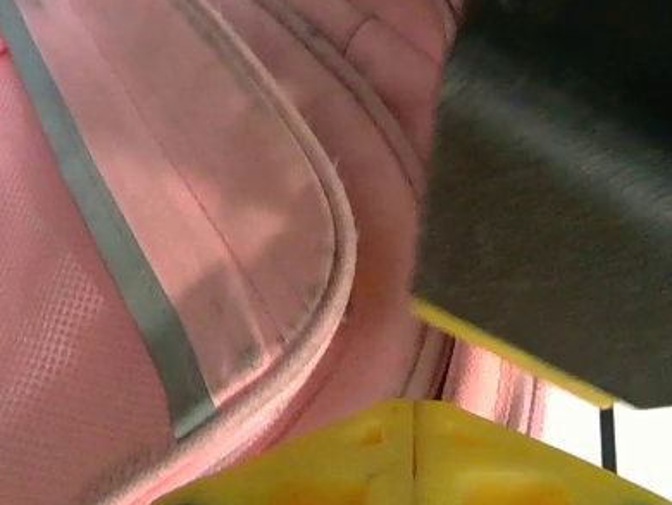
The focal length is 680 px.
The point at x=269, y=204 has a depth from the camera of 0.17 m.
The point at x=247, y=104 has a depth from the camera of 0.19 m.
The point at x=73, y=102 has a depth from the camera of 0.21 m.
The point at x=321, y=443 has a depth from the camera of 0.08 m.
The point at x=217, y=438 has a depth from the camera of 0.15 m.
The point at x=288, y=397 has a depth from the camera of 0.15 m.
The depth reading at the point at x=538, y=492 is 0.07 m.
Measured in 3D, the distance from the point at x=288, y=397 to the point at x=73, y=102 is 0.12 m.
